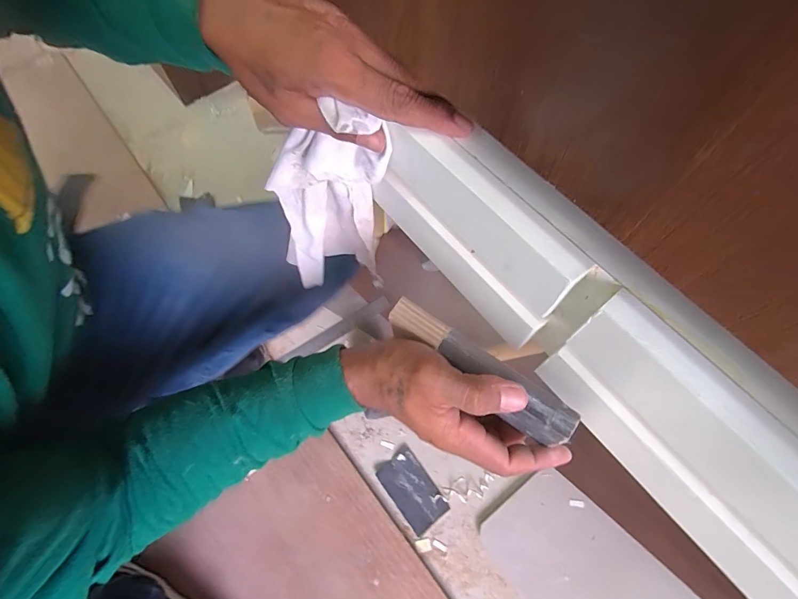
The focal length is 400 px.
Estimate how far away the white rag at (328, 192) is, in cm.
36.5
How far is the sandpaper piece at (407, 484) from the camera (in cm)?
64.2
